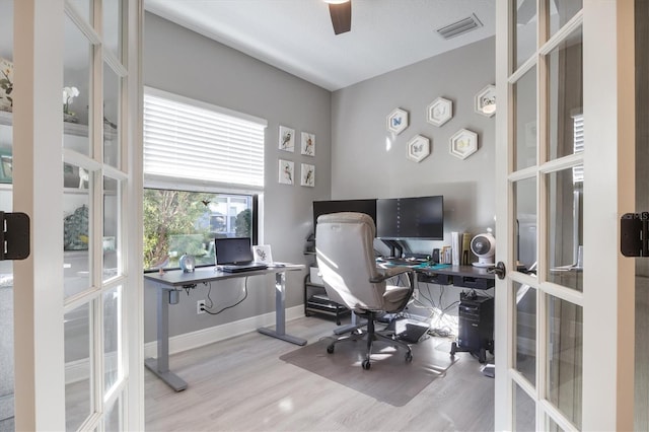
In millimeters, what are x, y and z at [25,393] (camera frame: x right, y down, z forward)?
(-509, 303, 574)

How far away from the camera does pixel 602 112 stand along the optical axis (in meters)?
0.73

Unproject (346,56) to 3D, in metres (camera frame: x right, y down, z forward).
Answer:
(0.23, -1.67, 3.52)

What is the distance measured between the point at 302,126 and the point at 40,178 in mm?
3656

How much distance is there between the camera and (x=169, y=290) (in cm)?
246

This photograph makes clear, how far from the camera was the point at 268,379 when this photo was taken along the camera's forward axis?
239cm

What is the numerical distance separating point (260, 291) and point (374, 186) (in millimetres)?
1800

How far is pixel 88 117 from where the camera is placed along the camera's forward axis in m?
0.87

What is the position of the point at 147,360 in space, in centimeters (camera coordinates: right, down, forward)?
(-139, 114, 265)

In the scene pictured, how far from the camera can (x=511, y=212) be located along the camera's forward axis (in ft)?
4.11

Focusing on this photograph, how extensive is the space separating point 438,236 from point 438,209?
266mm

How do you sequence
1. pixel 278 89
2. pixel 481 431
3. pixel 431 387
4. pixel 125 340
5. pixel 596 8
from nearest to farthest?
pixel 596 8, pixel 125 340, pixel 481 431, pixel 431 387, pixel 278 89

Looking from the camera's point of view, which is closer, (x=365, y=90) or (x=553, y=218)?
(x=553, y=218)

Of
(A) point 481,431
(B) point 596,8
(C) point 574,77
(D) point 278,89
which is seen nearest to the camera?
(B) point 596,8

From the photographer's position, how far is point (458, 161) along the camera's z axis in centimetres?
340

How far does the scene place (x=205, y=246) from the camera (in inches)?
128

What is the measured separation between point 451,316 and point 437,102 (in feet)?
7.25

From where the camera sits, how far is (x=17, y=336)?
0.57 metres

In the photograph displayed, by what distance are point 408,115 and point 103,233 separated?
11.2ft

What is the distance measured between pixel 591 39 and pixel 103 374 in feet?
4.98

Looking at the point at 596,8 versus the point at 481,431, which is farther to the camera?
the point at 481,431

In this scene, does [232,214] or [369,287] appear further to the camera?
[232,214]

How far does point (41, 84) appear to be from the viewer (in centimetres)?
59
